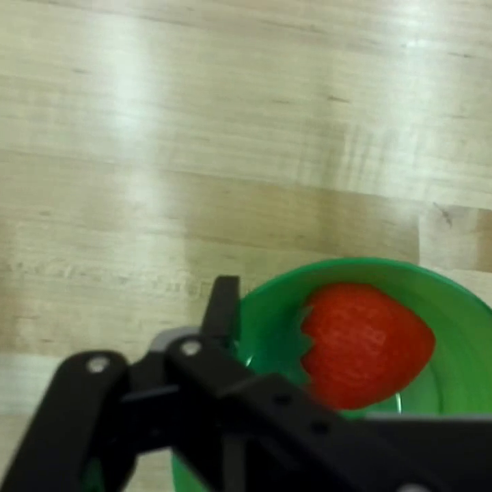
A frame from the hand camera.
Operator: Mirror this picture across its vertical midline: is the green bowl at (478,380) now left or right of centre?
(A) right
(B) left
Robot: B
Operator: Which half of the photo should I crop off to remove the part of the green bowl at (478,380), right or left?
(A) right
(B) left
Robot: A
